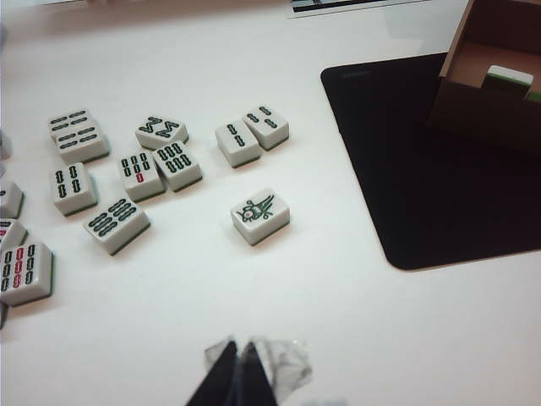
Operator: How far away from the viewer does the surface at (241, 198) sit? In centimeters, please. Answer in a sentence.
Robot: In camera coordinates, the surface at (241, 198) has a depth of 36.8 cm.
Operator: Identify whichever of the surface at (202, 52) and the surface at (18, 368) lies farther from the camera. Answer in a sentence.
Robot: Between the surface at (18, 368) and the surface at (202, 52), the one that lies farther from the camera is the surface at (202, 52).
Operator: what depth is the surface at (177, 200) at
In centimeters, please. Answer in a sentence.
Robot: The distance between the lens and the surface at (177, 200) is 37.2 cm.
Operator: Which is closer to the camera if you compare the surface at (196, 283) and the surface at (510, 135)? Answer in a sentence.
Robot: Weighing the surface at (196, 283) against the surface at (510, 135) for camera distance, the nearer is the surface at (196, 283).
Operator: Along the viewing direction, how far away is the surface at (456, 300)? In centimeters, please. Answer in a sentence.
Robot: The distance from the camera to the surface at (456, 300) is 29.4 cm.
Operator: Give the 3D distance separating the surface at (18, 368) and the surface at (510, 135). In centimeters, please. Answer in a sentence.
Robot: The distance of the surface at (18, 368) from the surface at (510, 135) is about 46.9 cm.
